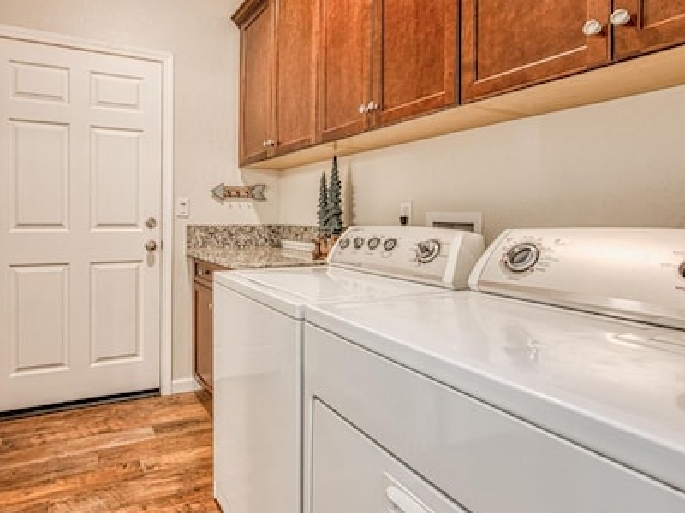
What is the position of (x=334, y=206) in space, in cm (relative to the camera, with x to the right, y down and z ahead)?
(-6, -26, 218)

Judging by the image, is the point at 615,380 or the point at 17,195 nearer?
the point at 615,380

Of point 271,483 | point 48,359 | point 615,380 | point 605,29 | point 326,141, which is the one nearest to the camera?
point 615,380

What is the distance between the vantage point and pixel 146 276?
2462mm

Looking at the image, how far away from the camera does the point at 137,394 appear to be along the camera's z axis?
8.17 ft

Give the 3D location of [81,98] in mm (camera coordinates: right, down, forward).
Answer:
(-1455, -881, 2153)

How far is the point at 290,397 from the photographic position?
3.62 ft

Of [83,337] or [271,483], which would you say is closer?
[271,483]

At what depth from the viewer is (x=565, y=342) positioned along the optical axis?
0.82 metres

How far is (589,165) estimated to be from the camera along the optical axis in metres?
1.36

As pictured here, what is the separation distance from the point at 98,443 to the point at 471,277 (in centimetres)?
182

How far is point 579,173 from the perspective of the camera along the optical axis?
1379mm

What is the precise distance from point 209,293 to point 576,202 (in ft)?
5.49

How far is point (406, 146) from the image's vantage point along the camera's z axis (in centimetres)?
192

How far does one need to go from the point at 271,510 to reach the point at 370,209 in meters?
1.33

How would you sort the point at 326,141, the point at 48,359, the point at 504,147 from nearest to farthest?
the point at 504,147
the point at 326,141
the point at 48,359

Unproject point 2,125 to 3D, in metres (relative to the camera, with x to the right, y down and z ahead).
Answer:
(-1.77, -0.68, 1.95)

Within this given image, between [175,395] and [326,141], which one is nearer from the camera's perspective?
[326,141]

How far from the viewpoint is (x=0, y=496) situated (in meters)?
1.55

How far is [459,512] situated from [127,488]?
1.51m

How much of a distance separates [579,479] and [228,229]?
2.41 metres

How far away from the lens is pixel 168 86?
2.41m

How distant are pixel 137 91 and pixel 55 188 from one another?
0.73 meters
